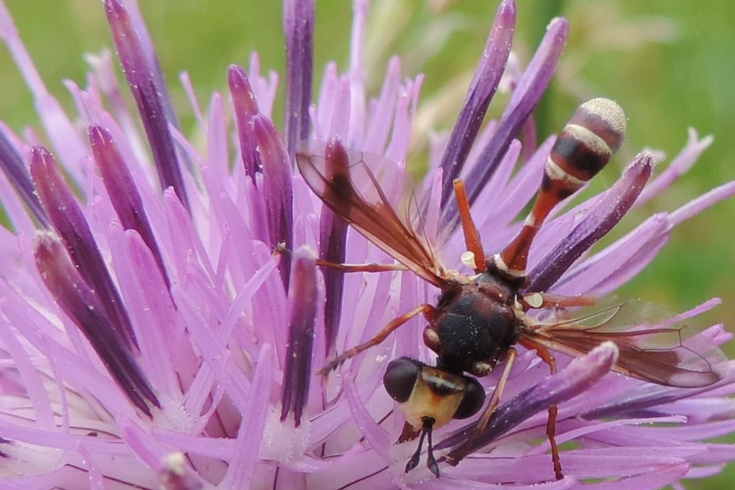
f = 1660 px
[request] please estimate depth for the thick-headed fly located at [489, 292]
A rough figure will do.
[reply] 5 cm.
